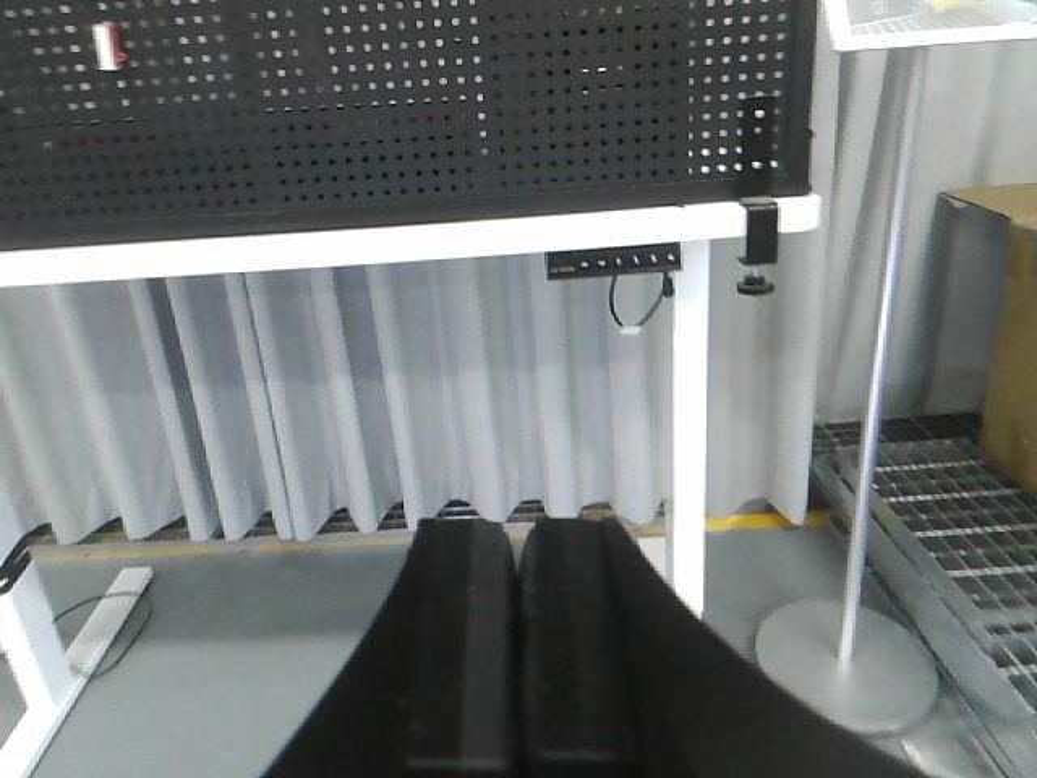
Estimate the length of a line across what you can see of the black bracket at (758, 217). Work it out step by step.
Physical span ≈ 18.6 cm
Endpoints: (757, 294), (760, 96)
Apparent span = √((760 - 757)² + (294 - 96)²) = 198 px
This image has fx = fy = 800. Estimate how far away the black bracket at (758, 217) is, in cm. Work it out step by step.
Depth = focal length · physical span / apparent span = 800 · 18.6 / 198 = 75.2 cm
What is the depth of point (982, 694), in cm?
116.8
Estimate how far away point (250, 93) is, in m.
0.733
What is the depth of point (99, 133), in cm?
74.5
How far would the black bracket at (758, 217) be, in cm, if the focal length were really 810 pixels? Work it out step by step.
Depth = focal length · physical span / apparent span = 810 · 18.6 / 198 = 76.1 cm
